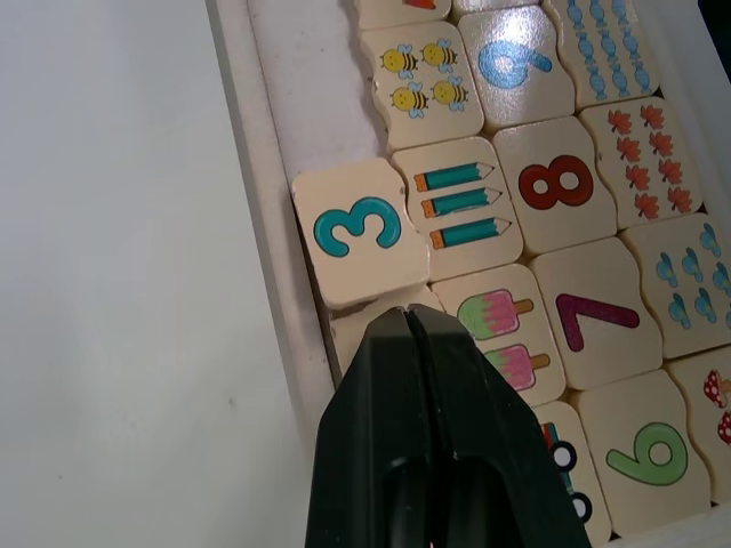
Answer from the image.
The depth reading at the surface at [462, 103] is 4.9 inches.
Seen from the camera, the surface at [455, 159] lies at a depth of 4.7 inches.
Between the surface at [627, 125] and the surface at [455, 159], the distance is 2.1 inches.
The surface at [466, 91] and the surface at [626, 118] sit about 1.9 inches from each other.
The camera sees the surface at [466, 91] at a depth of 4.9 inches.
